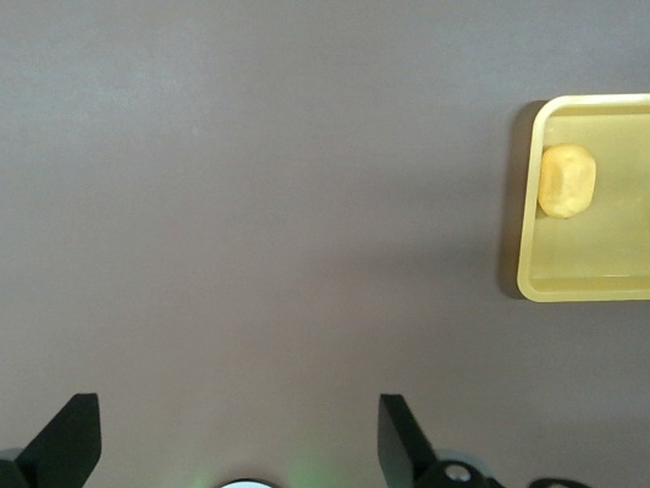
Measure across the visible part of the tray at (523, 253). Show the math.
True span ≈ 26.4 cm
Edges: (586, 96), (586, 301)
Apparent span = 301 - 96 = 205 px
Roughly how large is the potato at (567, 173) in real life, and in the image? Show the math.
True span ≈ 9.1 cm
Edges: (564, 218), (569, 145)
Apparent span = √((569 - 564)² + (218 - 145)²) = 73 px
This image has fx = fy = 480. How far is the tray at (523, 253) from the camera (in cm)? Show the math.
Depth = focal length × true span / apparent span = 480 × 26.4 / 205 = 61.8 cm
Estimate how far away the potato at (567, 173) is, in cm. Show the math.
Depth = focal length × true span / apparent span = 480 × 9.1 / 73 = 59.8 cm
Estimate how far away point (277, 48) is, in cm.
58.1
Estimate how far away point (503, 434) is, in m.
0.692
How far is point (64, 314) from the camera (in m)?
0.670
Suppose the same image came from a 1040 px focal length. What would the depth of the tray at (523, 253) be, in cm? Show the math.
Depth = focal length × true span / apparent span = 1040 × 26.4 / 205 = 133.9 cm
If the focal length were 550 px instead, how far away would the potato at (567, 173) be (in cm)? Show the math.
Depth = focal length × true span / apparent span = 550 × 9.1 / 73 = 68.6 cm
